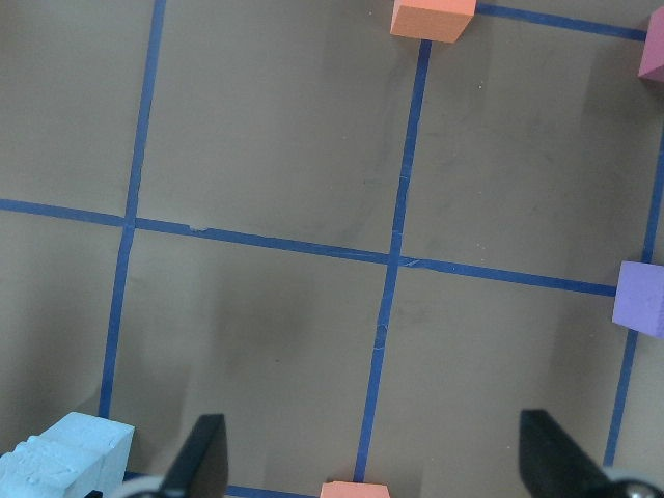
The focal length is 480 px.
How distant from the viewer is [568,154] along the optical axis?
0.445 m

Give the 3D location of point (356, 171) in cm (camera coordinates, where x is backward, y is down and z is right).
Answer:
(-44.2, -7.1, 2.0)

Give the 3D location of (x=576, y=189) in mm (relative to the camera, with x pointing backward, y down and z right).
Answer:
(-447, -55, 224)

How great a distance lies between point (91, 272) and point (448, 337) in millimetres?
335

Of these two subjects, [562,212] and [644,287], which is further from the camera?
[562,212]

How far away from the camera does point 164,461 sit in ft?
1.483

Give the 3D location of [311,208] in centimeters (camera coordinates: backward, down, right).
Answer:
(-44.3, -3.8, -2.1)

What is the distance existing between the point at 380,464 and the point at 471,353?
0.446 feet

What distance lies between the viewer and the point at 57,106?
0.434m

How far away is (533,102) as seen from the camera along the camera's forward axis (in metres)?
0.442

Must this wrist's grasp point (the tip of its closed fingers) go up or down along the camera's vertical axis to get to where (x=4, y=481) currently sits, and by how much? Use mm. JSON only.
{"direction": "down", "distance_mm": 106}

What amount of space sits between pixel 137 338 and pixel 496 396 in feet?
1.114

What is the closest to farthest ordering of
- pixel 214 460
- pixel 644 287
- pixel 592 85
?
pixel 214 460 < pixel 644 287 < pixel 592 85

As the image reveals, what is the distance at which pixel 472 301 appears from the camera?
0.450m

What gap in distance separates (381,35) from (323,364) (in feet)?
1.002

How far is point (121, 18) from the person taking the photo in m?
0.431

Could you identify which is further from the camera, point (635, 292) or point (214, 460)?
point (635, 292)

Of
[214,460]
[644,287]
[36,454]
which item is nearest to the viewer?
[214,460]

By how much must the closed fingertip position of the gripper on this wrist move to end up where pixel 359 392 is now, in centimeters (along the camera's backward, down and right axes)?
(-29.2, 7.7, 1.2)

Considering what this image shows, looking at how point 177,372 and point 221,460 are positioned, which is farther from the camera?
point 177,372

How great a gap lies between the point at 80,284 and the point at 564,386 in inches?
18.17

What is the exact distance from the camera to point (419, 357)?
452mm

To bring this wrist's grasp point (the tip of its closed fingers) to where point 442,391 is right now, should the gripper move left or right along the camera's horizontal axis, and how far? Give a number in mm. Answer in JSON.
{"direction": "right", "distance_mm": 90}

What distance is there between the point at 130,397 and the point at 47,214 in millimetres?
185

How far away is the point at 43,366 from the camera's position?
0.445m

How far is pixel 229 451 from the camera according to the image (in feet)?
1.485

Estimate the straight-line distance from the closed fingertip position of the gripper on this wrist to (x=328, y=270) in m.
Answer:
0.289
